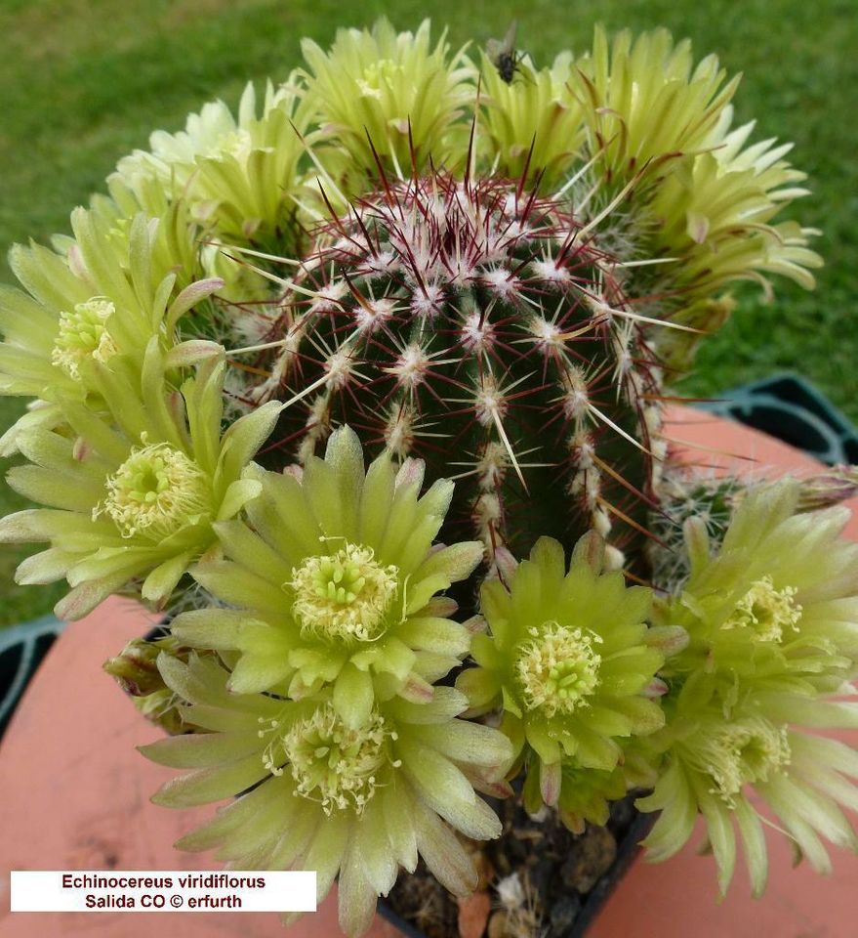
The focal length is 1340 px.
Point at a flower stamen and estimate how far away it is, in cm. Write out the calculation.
Position in the image: (344, 594)
Edge pixels: (292, 604), (398, 585)
Size in the image = sqrt((398 - 292)**2 + (604 - 585)**2) = 108 px
Physical size ~ 1.2 cm
Depth = focal length * physical size / size in the image = 1340 * 1.2 / 108 = 14.9 cm
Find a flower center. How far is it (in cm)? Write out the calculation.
Position in the image: (156, 492)
Edge pixels: (93, 512), (207, 480)
Size in the image = sqrt((207 - 93)**2 + (512 - 480)**2) = 118 px
Physical size ~ 1.3 cm
Depth = focal length * physical size / size in the image = 1340 * 1.3 / 118 = 14.8 cm
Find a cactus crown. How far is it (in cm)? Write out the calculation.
Position in the image: (474, 356)
Edge pixels: (313, 247), (647, 473)
Size in the image = sqrt((647 - 313)**2 + (473 - 247)**2) = 403 px
Physical size ~ 4.9 cm
Depth = focal length * physical size / size in the image = 1340 * 4.9 / 403 = 16.3 cm
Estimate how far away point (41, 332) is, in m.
0.168
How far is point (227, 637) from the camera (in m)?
0.141
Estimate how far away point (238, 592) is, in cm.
14.2
